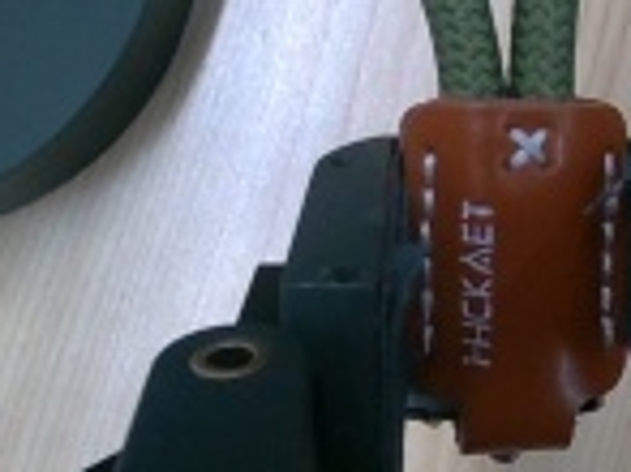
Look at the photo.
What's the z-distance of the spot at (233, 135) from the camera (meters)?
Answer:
0.242 meters
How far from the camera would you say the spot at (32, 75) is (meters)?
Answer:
0.249 meters
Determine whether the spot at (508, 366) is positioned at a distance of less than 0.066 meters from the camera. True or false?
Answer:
false
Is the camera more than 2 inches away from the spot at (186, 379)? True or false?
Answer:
true
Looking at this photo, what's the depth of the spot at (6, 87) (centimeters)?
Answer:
25.0 centimeters
